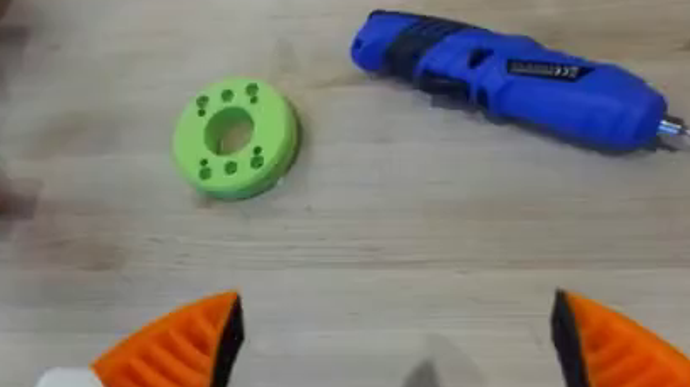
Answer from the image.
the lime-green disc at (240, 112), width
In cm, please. 8.7
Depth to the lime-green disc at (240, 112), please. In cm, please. 43.9
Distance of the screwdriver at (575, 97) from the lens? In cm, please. 36.4
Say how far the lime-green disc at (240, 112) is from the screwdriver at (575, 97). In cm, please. 22.8
